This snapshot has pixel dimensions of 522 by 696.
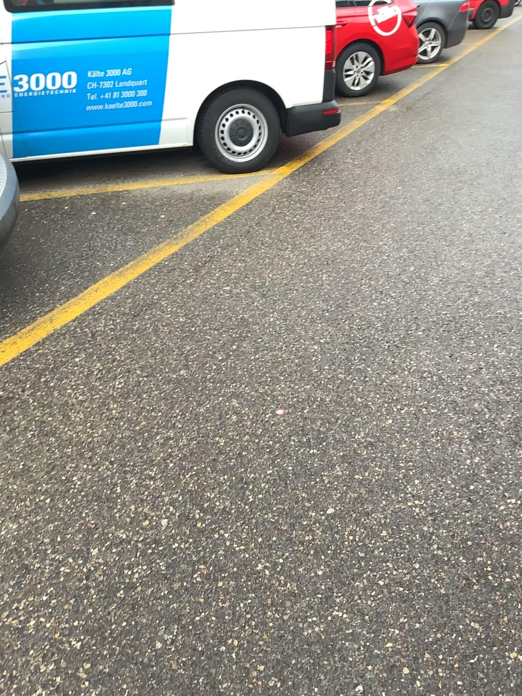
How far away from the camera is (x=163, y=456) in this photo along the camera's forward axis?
6.75ft

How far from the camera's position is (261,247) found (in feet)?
11.8

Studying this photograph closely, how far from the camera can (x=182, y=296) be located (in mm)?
3074

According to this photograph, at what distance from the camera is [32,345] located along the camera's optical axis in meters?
2.66

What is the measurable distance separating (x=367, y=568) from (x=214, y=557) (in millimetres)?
443

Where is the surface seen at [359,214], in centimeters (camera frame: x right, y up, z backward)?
(68, 87, -399)

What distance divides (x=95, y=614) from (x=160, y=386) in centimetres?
101

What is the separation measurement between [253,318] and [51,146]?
238 cm

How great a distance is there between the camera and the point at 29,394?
7.72 ft

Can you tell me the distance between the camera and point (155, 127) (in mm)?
4367

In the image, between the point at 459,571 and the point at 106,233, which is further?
the point at 106,233

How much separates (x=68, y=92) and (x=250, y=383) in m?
2.87

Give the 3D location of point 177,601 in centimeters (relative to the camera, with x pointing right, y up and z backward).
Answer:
(-23, -71, -159)

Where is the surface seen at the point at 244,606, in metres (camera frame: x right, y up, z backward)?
(-0.04, -0.72, -1.57)

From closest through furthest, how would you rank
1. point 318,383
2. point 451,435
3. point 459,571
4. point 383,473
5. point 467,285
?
point 459,571, point 383,473, point 451,435, point 318,383, point 467,285

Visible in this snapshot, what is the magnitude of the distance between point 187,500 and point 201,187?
3.15 metres

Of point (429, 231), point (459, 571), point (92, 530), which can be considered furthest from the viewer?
point (429, 231)

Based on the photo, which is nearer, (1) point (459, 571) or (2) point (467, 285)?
(1) point (459, 571)

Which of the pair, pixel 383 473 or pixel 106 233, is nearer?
pixel 383 473

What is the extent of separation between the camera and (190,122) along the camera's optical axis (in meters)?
4.43

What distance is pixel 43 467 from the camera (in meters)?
2.01

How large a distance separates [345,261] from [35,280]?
5.81ft

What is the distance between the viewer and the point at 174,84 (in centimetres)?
426
